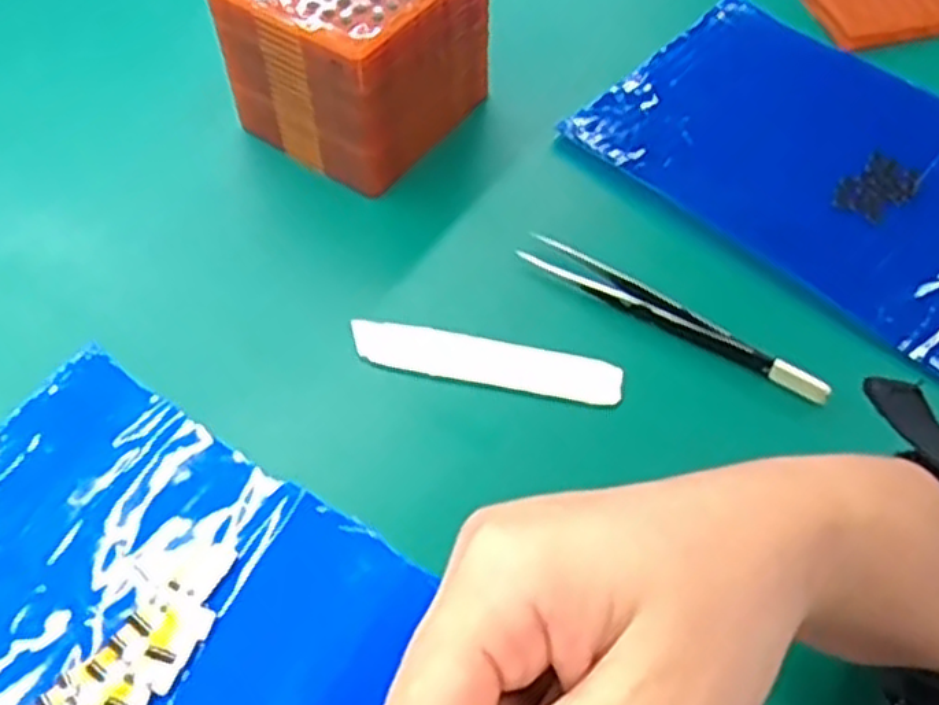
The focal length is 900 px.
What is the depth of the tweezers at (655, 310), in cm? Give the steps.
Edges: (518, 250), (827, 402)
True span parallel to the image plane ≈ 13.4 cm
Apparent span = √((827 - 518)² + (402 - 250)²) = 344 px
Distance = focal length × true span / apparent span = 900 × 13.4 / 344 = 35.1 cm
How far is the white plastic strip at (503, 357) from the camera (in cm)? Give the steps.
Edges: (353, 340), (623, 386)
True span parallel to the image plane ≈ 10.3 cm
Apparent span = √((623 - 353)² + (386 - 340)²) = 274 px
Distance = focal length × true span / apparent span = 900 × 10.3 / 274 = 33.8 cm
